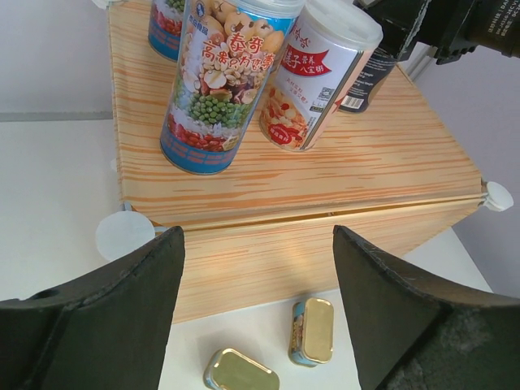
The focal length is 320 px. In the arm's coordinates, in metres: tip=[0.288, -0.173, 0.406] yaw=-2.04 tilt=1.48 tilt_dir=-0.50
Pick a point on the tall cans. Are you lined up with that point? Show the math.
Tall cans: pixel (219, 89)
Spot straight below the gripper: (180, 355)
Gap right in the image ≈ -0.026 m (measured in the arm's xy plane; from this camera angle, the point appears right of the landing spot)
Gap up in the image ≈ 0.095 m
Image right, in the arm's axes = (cos(yaw), sin(yaw)) = (cos(-2.04), sin(-2.04)) = (-0.452, -0.892)
Image up, in the arm's axes = (-sin(yaw), cos(yaw)) = (0.892, -0.452)
Move = gap right × image right + gap up × image up = -0.026 × (-0.452, -0.892) + 0.095 × (0.892, -0.452) = (0.096, -0.020) m
New position = tip + move = (0.288, -0.173) + (0.096, -0.020) = (0.384, -0.193) m
Length of the move = √(0.096² + (-0.020)²) = 0.098 m
Lined up (within 0.02 m)? 0.098 ≥ 0.02, so no
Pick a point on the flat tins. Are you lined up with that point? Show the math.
Flat tins: pixel (312, 329)
Spot straight below the gripper: (180, 355)
Gap right in the image ≈ 0.192 m
Gap up in the image ≈ 0.036 m
Image right, in the arm's axes = (cos(yaw), sin(yaw)) = (cos(-2.04), sin(-2.04)) = (-0.452, -0.892)
Image up, in the arm's axes = (-sin(yaw), cos(yaw)) = (0.892, -0.452)
Move = gap right × image right + gap up × image up = 0.192 × (-0.452, -0.892) + 0.036 × (0.892, -0.452) = (-0.055, -0.188) m
New position = tip + move = (0.288, -0.173) + (-0.055, -0.188) = (0.233, -0.361) m
Length of the move = √((-0.055)² + (-0.188)²) = 0.196 m
Lined up (within 0.02 m)? 0.196 ≥ 0.02, so no
